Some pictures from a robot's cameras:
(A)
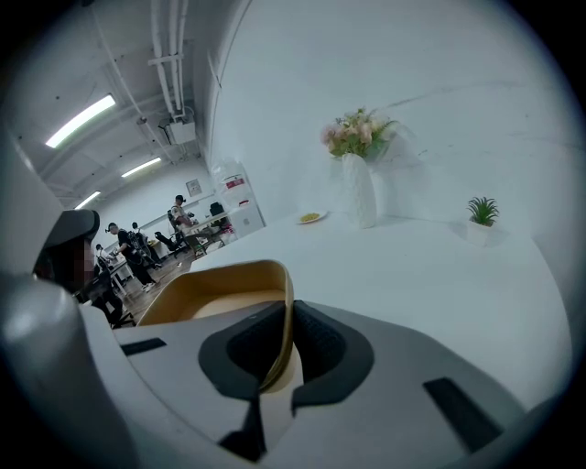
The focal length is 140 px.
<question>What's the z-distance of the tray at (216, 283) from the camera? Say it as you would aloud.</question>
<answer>One hundred sixty-two millimetres.</answer>
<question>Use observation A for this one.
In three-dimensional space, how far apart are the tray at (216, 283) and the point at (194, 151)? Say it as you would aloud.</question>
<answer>Five thousand six hundred thirty-six millimetres.</answer>
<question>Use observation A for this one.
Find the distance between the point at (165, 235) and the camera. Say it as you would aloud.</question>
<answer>Three thousand nine hundred eight millimetres.</answer>
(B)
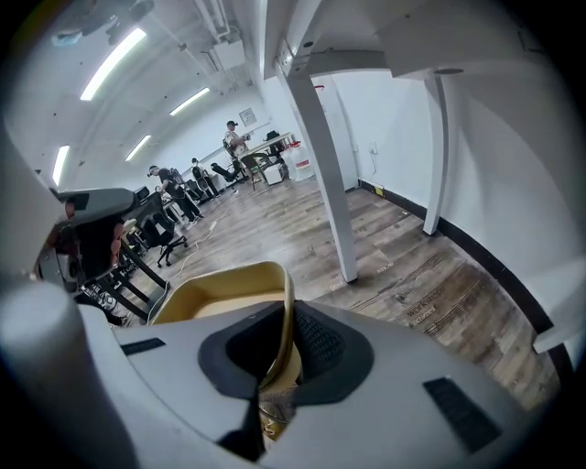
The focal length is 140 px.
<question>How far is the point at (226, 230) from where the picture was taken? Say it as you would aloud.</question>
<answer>One thousand six hundred sixteen millimetres.</answer>
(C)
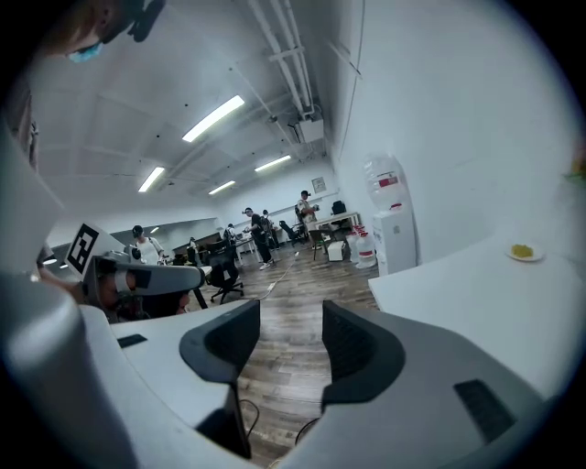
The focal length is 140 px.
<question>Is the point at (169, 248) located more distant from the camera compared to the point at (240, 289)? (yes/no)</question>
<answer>Yes.</answer>
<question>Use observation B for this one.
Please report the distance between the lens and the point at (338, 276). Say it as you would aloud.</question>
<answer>Six hundred seven millimetres.</answer>
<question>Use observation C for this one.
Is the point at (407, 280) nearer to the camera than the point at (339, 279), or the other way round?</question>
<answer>The point at (407, 280).</answer>
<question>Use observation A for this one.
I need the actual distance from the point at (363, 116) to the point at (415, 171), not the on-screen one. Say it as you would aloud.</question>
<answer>One hundred ninety-seven millimetres.</answer>
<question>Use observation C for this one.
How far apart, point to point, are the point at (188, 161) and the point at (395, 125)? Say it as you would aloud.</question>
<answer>Four thousand six hundred sixty-nine millimetres.</answer>
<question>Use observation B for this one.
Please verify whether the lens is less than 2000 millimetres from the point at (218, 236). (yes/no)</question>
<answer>Yes.</answer>
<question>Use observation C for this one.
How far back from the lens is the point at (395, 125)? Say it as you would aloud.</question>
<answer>Seven hundred twenty-five millimetres.</answer>
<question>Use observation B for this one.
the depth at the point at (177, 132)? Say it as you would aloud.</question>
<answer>Three thousand three hundred sixty millimetres.</answer>
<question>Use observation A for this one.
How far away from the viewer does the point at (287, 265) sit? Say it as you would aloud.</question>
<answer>Three hundred twenty-nine millimetres.</answer>
